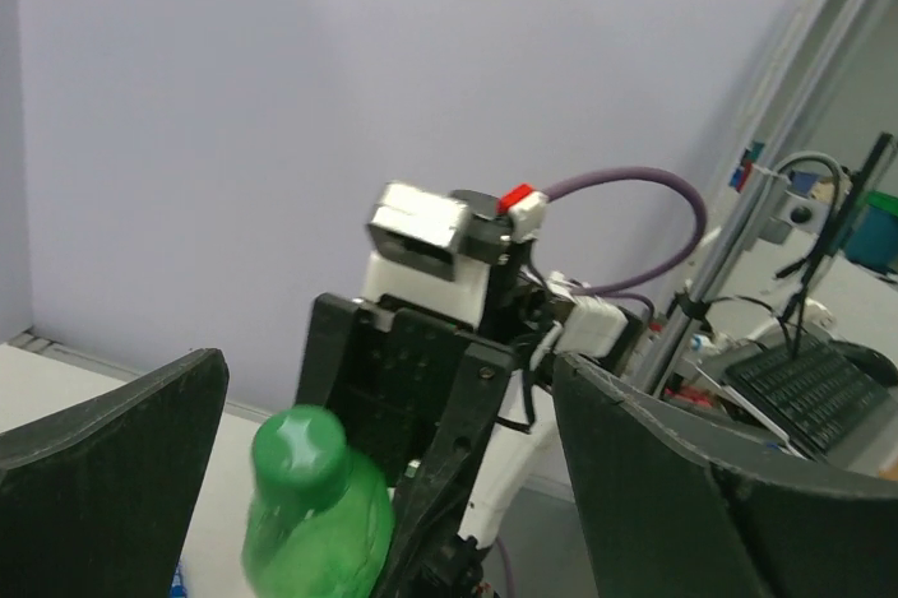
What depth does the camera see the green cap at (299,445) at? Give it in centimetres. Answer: 17.0 cm
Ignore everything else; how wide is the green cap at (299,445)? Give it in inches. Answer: 1.1 in
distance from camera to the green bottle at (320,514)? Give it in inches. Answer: 7.0 in
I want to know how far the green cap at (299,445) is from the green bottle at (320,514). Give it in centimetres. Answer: 2.6 cm
